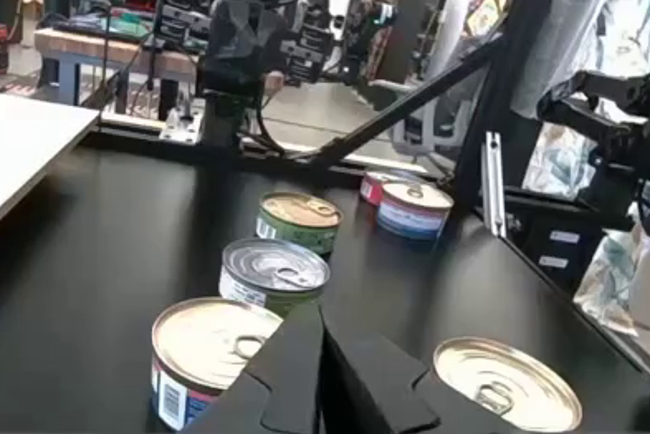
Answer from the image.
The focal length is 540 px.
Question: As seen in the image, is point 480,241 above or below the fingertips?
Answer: above

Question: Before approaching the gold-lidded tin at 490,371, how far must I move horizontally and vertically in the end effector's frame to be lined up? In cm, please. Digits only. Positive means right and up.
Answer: [12, -13]

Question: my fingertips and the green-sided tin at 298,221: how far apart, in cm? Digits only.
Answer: 42

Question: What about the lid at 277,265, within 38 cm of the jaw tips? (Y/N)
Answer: Y

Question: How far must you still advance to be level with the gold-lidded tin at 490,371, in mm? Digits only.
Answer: 181

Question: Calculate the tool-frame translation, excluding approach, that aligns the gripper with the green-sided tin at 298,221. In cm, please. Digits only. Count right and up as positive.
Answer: [1, -11]

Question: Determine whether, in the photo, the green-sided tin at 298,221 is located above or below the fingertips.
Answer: above

